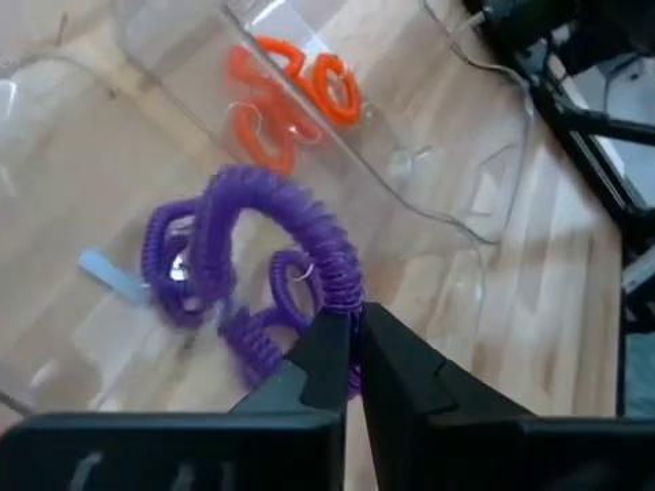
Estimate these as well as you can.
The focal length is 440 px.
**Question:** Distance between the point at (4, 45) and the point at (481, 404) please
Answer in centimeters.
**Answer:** ~27.9 cm

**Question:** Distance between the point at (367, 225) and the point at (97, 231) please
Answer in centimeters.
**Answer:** ~19.9 cm

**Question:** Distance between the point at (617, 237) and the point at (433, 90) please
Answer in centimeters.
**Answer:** ~44.4 cm

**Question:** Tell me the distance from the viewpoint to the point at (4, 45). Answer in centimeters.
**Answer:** ~22.4 cm

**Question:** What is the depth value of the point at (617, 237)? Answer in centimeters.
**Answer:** ~70.7 cm

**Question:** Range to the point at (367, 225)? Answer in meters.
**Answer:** ~0.355 m

